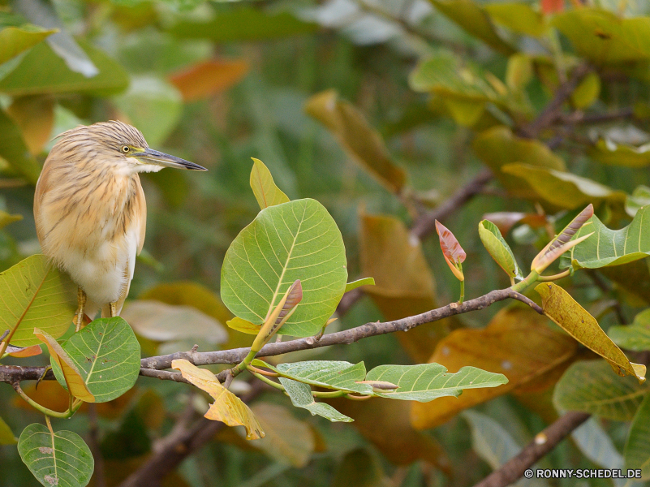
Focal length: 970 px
**Question:** How big is the small green leaf located at (432, 381) along its longest side? Tell me briefly.
**Answer:** Probably 0.110 metres.

**Question:** Roughly how long would you say the yellow leaf located at (585, 329) is? Tell me briefly.
**Answer:** Best guess, 0.113 metres.

**Question:** The small green leaf located at (432, 381) and the bird located at (96, 210): which is further from the camera? Tell me briefly.
**Answer:** That would be the bird.

